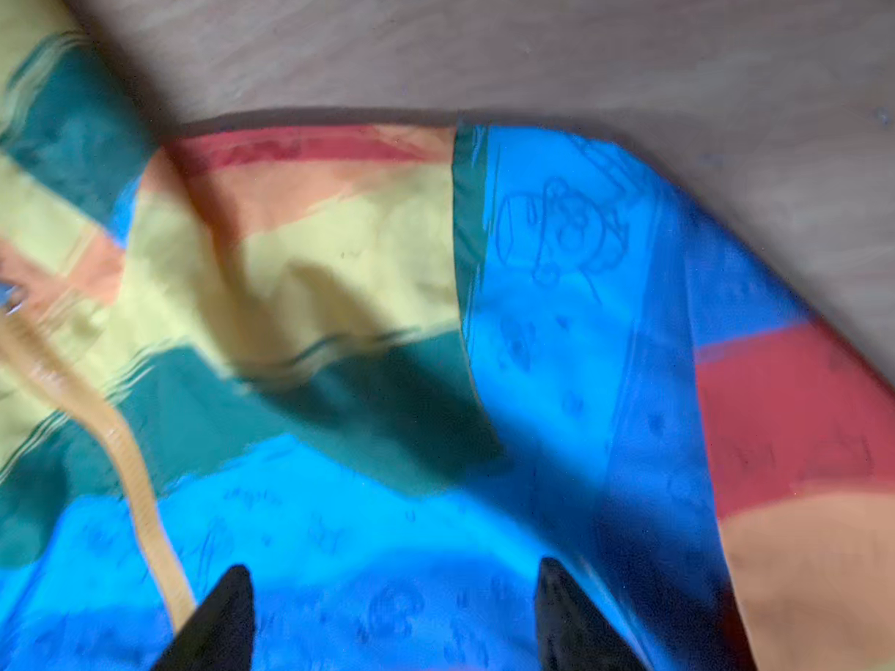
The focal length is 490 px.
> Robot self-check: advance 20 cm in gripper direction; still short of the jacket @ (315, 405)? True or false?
false
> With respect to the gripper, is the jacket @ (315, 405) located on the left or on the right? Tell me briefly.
To line up with the jacket @ (315, 405), the gripper must shift left.
